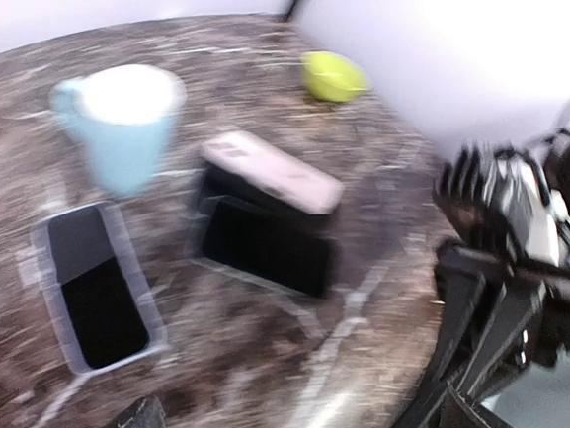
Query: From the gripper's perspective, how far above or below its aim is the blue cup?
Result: I'd say 0.085 meters up.
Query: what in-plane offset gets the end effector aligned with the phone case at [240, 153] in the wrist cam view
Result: 0.069 meters to the left and 0.020 meters up, then it's aligned.
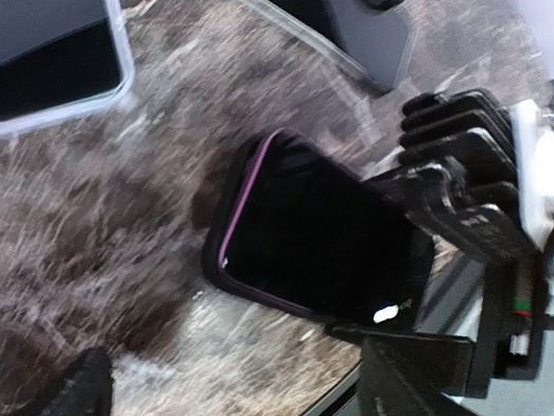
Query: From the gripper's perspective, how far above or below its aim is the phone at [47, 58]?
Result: I'd say 0.076 meters up.
